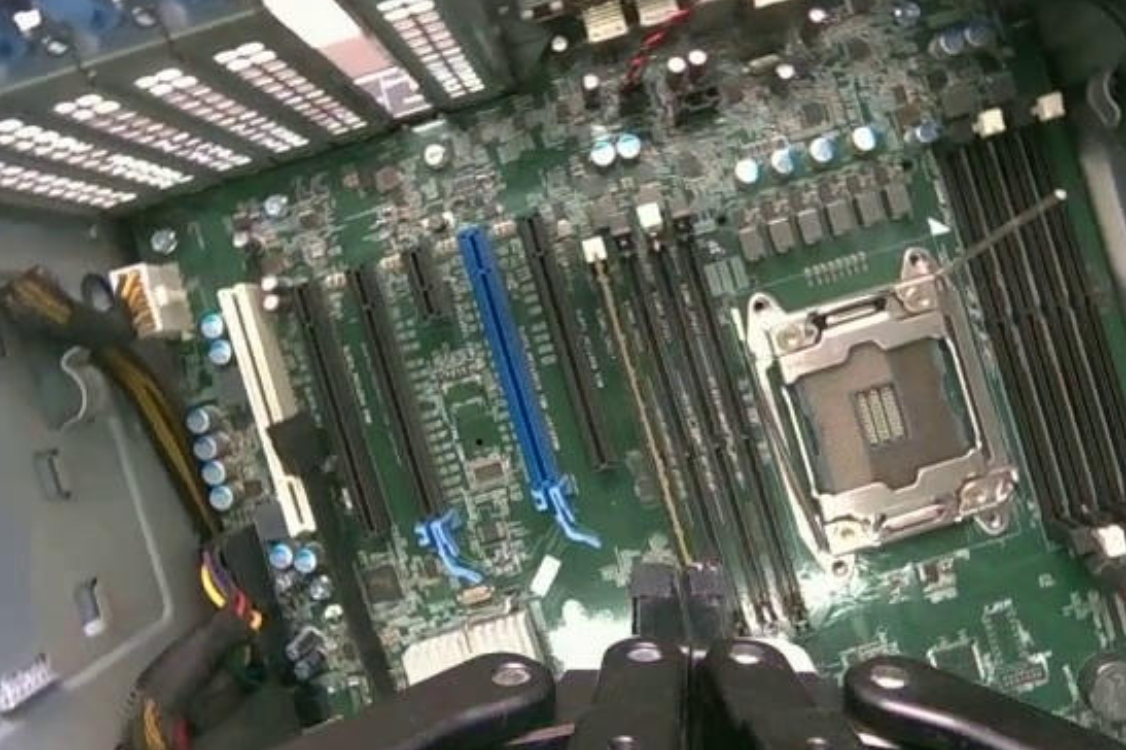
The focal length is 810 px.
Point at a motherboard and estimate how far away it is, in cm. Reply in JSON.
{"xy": [754, 312], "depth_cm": 27.9}
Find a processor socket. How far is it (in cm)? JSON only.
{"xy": [886, 429], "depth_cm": 27.8}
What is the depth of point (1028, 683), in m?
0.28
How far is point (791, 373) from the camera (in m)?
0.27
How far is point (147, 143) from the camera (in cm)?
22.8
